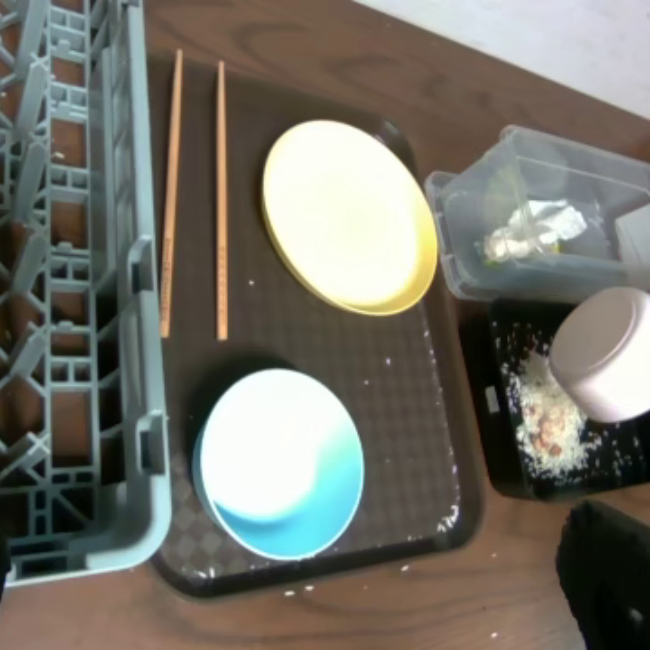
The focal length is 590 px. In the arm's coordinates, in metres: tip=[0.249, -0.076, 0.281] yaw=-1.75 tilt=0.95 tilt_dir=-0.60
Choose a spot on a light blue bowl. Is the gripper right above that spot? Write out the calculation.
Light blue bowl: at (277, 448)
Going straight down, the gripper lands at: (41, 548)
Gap right in the image: about 0.162 m
Gap up in the image: about 0.070 m
Image right, in the arm's axes = (cos(yaw), sin(yaw)) = (cos(-1.75), sin(-1.75)) = (-0.178, -0.984)
Image up, in the arm's axes = (-sin(yaw), cos(yaw)) = (0.984, -0.178)
Move = gap right * image right + gap up * image up = 0.162 * (-0.178, -0.984) + 0.070 * (0.984, -0.178) = (0.040, -0.172) m
New position = tip + move = (0.249, -0.076) + (0.040, -0.172) = (0.289, -0.248) m
Length of the move = sqrt(0.040^2 + (-0.172)^2) = 0.177 m
Lined up (within 0.02 m)? 0.177 >= 0.02, so no
